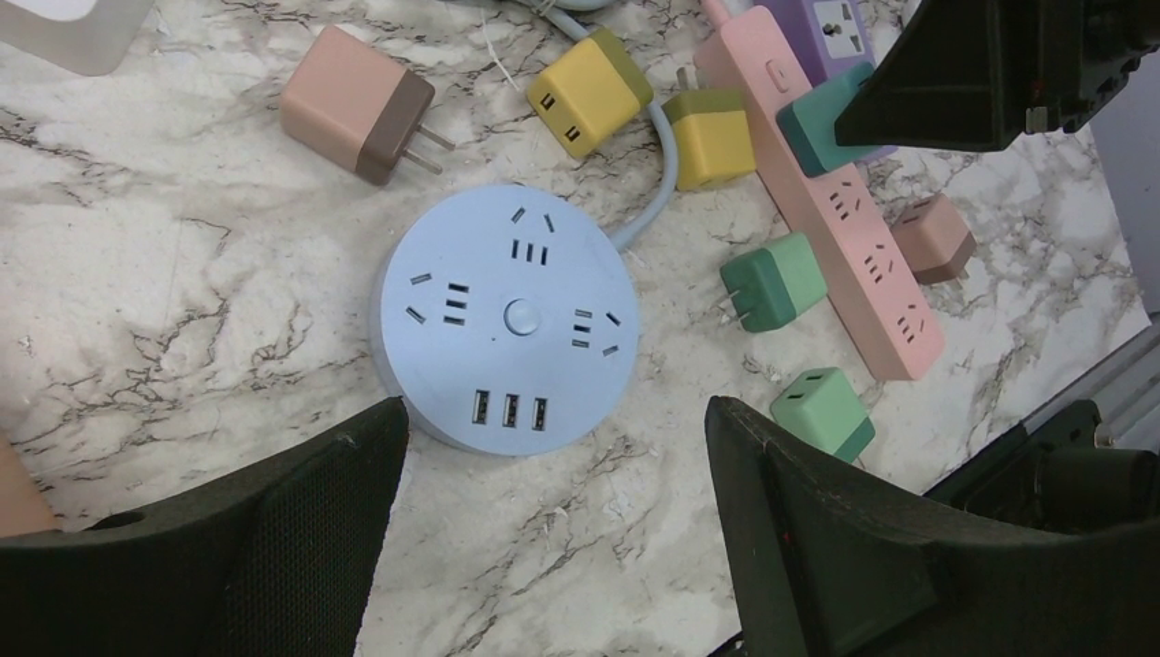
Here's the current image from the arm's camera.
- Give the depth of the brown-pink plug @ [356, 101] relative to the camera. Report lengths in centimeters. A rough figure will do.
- 22 cm.
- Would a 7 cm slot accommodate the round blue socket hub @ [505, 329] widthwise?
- Nope.
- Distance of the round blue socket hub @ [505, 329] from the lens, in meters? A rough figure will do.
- 0.23 m.
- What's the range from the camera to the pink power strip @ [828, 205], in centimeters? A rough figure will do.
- 32 cm.
